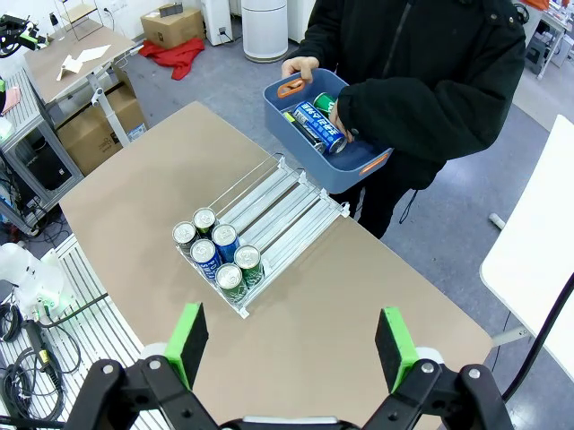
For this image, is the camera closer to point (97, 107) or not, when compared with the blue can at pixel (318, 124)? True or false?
False.
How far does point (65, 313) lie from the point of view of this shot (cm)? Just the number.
82.2
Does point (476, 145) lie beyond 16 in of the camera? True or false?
True.
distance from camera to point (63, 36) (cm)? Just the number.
165.4
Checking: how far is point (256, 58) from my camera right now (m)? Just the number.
2.488
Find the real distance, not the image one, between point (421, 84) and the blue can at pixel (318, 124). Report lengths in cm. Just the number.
23.4
